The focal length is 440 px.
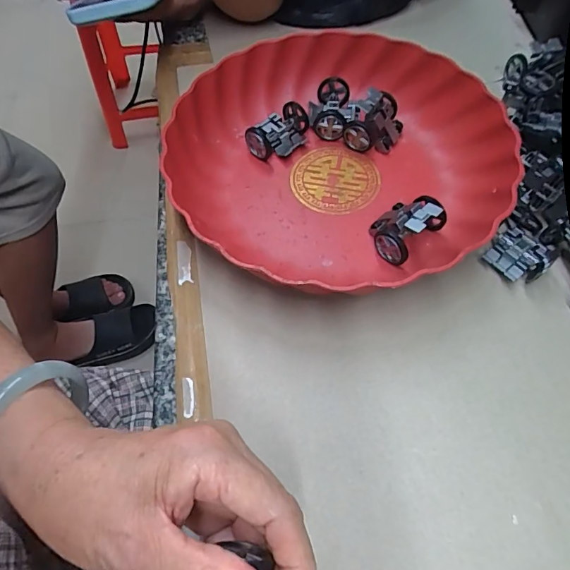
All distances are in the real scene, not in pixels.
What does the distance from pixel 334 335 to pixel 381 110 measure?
0.194m

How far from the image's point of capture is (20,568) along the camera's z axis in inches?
7.58

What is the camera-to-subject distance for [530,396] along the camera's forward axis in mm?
266

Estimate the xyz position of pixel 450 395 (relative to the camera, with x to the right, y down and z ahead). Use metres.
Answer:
(0.102, 0.068, 0.268)

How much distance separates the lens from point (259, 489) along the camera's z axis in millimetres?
178

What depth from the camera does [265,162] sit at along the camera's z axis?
14.36 inches

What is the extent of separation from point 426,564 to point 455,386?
3.90 inches

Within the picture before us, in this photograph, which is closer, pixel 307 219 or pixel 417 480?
pixel 417 480

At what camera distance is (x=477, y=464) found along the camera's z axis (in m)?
0.249

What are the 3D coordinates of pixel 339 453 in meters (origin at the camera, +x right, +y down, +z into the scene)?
(0.032, 0.098, 0.254)

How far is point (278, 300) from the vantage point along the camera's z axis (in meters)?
0.304

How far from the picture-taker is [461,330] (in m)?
0.291

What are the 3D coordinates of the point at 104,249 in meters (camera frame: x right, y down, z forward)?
(-0.539, -0.107, 1.307)

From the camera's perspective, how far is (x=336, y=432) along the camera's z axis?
259mm

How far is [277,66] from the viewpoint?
1.258 feet

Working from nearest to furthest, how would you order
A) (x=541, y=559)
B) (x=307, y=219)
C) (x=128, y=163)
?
(x=541, y=559), (x=307, y=219), (x=128, y=163)

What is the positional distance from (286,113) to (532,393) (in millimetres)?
280

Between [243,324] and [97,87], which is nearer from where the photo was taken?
[243,324]

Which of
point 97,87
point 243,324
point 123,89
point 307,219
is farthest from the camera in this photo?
point 123,89

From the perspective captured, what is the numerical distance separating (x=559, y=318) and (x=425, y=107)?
0.670 ft

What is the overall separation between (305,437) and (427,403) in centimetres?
7.7

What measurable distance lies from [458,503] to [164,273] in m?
0.241
